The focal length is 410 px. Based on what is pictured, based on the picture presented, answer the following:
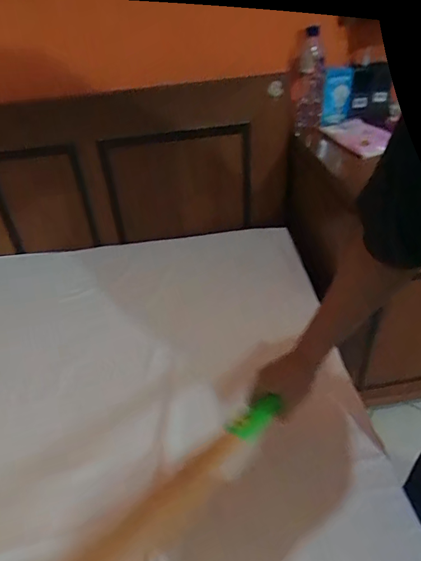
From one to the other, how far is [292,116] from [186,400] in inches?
30.49

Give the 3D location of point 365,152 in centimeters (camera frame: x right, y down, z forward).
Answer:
(34.9, -28.9, 92.7)

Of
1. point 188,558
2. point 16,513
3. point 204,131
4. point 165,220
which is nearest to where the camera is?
point 188,558

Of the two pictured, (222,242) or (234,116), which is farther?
(222,242)

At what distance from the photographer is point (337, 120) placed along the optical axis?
1.04 meters

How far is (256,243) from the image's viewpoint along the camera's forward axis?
1130 millimetres

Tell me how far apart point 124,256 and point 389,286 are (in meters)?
0.75

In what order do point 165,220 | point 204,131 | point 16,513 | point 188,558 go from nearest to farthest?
1. point 188,558
2. point 16,513
3. point 204,131
4. point 165,220

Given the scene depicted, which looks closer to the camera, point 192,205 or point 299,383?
point 299,383

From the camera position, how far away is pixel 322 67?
1047 mm

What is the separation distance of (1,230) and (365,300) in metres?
1.12

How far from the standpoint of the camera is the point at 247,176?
3.774ft

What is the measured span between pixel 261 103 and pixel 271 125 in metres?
0.06

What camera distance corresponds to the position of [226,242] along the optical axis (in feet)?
3.77

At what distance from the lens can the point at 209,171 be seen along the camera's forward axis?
41.76 inches

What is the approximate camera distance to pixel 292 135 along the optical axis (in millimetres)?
1139

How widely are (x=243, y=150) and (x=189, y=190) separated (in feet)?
0.60

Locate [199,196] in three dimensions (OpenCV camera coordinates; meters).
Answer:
(-0.030, -0.221, 1.092)

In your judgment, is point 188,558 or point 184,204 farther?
point 184,204

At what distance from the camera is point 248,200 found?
1187 millimetres

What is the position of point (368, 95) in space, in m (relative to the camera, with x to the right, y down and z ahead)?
(0.398, -0.465, 1.037)

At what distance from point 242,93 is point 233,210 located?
30.8 cm

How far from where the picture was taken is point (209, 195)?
1114 millimetres
